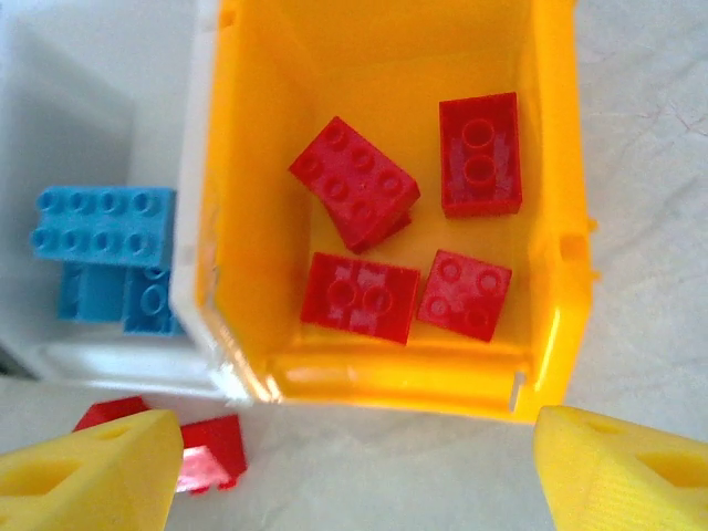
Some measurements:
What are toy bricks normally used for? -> Building things in play
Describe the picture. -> A yellow container holding red toy bricks sits beside a white container holding blue ones on a pale surface, with more red bricks outside them and yellow gripper fingers at the bottom corners.
Work out how far the surface at (371, 402) is from the camera's viewpoint. Roughly is fine. -> 17 centimetres
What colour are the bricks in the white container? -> The bricks in the white container are blue.
From the camera's point of view, which is nearer: the yellow container at (553, 221) or the surface at (253, 221)? -> the yellow container at (553, 221)
Say how far the white container at (89, 360) is from the yellow container at (553, 221). Roughly is fine. -> 20 centimetres
